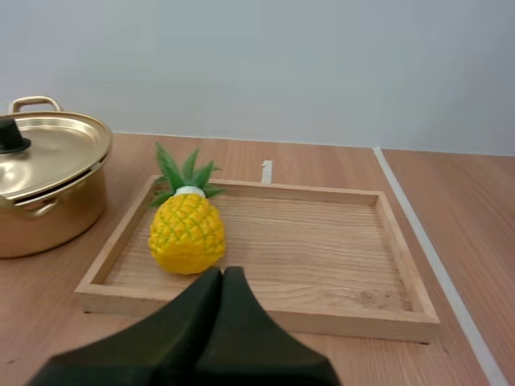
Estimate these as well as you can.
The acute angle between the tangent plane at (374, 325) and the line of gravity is 6 degrees.
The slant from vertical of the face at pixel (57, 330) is 90 degrees.
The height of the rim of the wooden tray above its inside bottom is 1.6 centimeters.
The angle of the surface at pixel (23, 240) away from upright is 15 degrees.
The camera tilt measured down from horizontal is 36 degrees.
